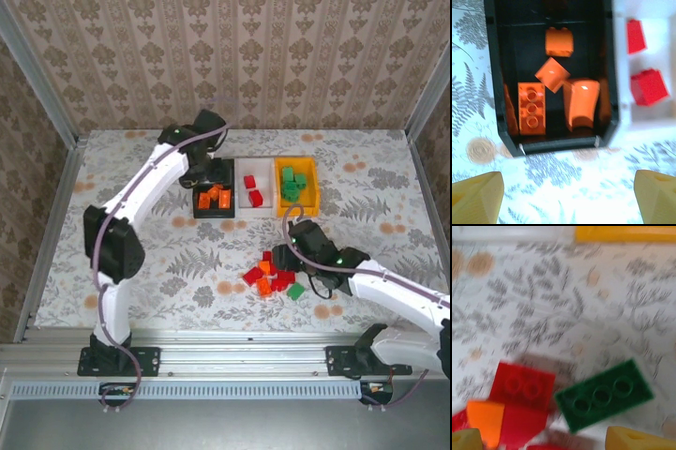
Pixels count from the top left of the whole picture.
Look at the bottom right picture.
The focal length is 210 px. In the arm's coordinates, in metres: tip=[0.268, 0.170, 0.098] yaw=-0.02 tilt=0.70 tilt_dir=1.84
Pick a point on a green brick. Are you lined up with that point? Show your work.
Green brick: pixel (604, 394)
Where the gripper would land if lowered vertically: (563, 425)
Gap right in the picture ≈ 0.030 m
Gap up in the picture ≈ 0.022 m
Picture right, in the arm's axes = (cos(yaw), sin(yaw)) = (cos(-0.02), sin(-0.02)) = (1.000, -0.020)
Picture up, in the arm's axes = (-sin(yaw), cos(yaw)) = (0.020, 1.000)
Move = gap right × picture right + gap up × picture up = 0.030 × (1.000, -0.020) + 0.022 × (0.020, 1.000) = (0.030, 0.021) m
Goal = tip + move = (0.268, 0.170) + (0.030, 0.021) = (0.298, 0.191) m
Length of the move = √(0.030² + 0.021²) = 0.037 m
Lined up (within 0.02 m)? 0.037 ≥ 0.02, so no
